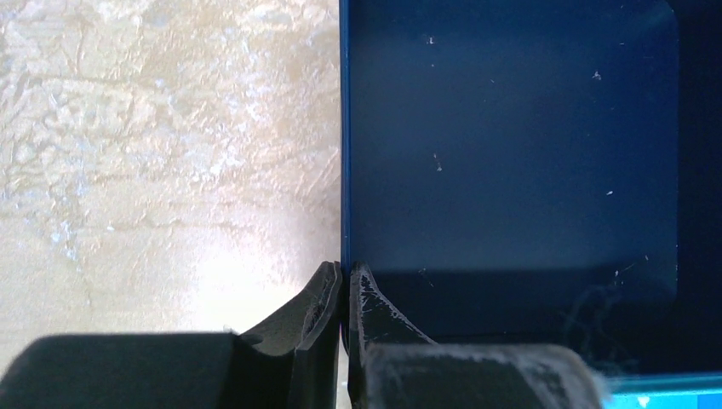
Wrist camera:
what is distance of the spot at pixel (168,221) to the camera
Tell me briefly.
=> Estimated at 7.2 in.
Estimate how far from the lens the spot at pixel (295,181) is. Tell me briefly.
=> About 7.4 in from the camera.
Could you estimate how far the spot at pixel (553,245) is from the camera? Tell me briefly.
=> Somewhere near 7.6 in.
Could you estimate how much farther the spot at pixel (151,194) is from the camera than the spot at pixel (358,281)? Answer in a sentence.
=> Depth difference is 2.7 in.
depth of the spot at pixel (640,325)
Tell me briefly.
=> Maybe 7.7 in.
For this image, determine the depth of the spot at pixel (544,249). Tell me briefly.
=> Roughly 7.6 in from the viewpoint.
